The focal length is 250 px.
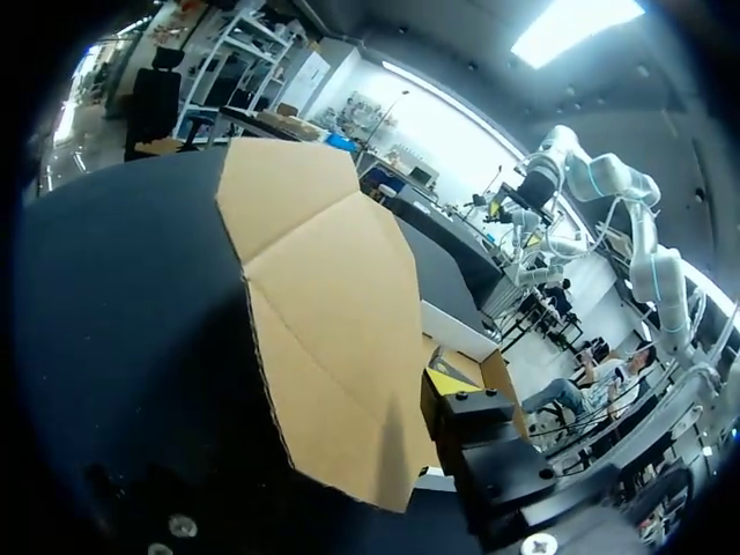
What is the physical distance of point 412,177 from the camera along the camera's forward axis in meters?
4.09

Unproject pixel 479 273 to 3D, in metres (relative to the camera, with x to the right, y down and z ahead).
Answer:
(0.540, -0.069, 1.264)

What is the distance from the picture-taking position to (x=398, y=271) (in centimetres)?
21.7

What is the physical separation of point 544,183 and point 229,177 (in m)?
0.52

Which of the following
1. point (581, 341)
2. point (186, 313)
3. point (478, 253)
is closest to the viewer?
point (186, 313)

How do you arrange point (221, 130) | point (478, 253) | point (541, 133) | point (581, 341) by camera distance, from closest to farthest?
1. point (478, 253)
2. point (221, 130)
3. point (541, 133)
4. point (581, 341)

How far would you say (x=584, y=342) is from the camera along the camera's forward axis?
435.7cm

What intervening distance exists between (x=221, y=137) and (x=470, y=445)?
360.2 cm

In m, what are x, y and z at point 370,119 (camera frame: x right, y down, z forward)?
(-0.195, -3.108, 3.780)

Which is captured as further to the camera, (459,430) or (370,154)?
(370,154)

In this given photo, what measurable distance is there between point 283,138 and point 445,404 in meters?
1.47

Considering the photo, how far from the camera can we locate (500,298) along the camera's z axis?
1867 millimetres

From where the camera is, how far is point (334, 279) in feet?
0.35

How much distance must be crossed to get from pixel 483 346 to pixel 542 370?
138.08 inches

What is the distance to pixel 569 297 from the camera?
4.21 metres

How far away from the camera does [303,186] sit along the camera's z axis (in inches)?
4.15

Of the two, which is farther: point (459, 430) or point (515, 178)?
point (515, 178)

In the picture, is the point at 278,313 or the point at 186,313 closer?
the point at 278,313

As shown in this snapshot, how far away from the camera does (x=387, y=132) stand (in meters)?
3.86

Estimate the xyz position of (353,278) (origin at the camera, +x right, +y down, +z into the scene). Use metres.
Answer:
(-0.014, -0.004, 0.127)

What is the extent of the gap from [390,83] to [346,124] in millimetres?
1186

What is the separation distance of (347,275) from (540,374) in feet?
11.68

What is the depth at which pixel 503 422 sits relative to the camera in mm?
68
